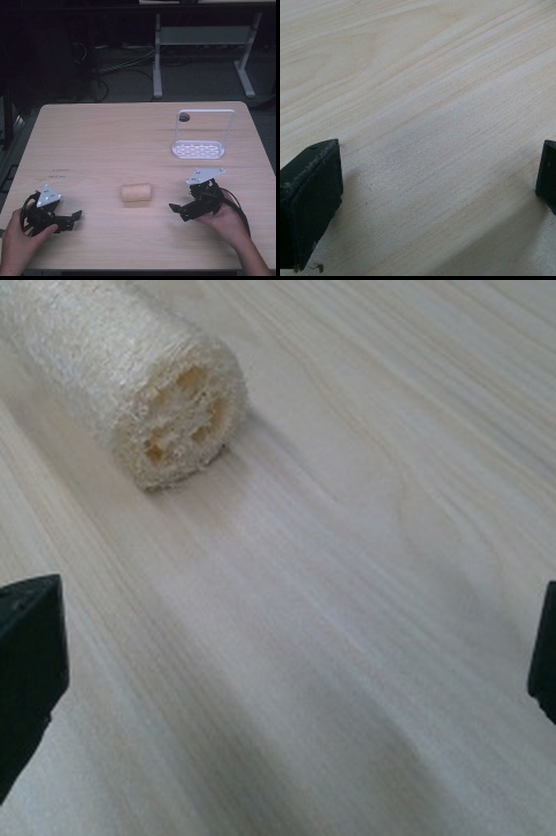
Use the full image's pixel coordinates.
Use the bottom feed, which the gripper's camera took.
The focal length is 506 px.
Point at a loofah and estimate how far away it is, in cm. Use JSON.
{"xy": [128, 378], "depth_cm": 13.4}
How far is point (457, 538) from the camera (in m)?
0.160
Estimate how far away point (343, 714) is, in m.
0.134
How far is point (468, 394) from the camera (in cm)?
19.2
